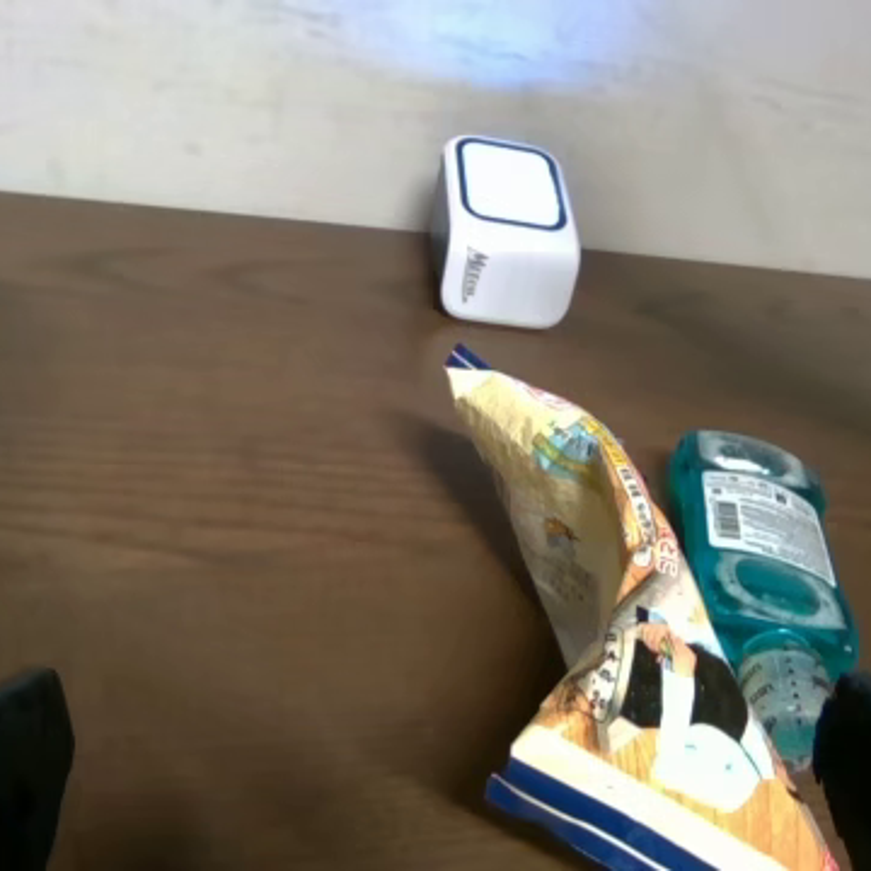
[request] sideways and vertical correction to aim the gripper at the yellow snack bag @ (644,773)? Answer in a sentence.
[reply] Slide 0.055 meters right and 0.097 meters down.
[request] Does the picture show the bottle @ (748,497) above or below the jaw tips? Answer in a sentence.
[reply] The bottle @ (748,497) appears above the jaw tips in the picture.
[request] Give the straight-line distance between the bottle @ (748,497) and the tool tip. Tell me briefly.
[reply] Around 0.308 meters to the bottle @ (748,497).
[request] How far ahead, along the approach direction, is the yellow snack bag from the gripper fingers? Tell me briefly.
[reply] Around 0.075 meters forward.
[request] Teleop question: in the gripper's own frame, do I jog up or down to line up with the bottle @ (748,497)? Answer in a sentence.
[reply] Go down.
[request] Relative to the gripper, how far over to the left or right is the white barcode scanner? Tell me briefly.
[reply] 0.042 meters right.
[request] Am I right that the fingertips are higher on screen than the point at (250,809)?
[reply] Yes.
